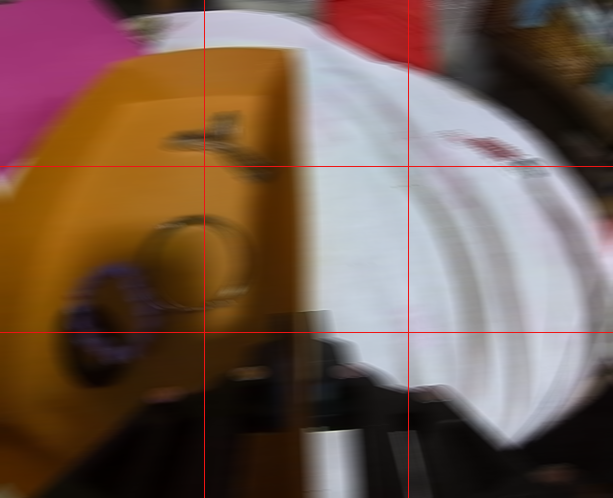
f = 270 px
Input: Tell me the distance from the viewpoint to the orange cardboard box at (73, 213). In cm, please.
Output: 14.8 centimetres or so.
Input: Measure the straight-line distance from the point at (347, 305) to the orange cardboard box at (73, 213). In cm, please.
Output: About 21.1 centimetres.
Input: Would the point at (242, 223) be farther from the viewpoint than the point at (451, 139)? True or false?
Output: False.
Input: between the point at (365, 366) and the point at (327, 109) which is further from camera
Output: The point at (327, 109), by depth.
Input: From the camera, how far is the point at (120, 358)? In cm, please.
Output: Somewhere near 10.3 centimetres.
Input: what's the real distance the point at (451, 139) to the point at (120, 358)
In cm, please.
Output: Somewhere around 39.5 centimetres.
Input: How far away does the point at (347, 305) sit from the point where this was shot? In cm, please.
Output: Close to 15.4 centimetres.
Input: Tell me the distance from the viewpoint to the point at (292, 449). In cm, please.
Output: 10.2 centimetres.
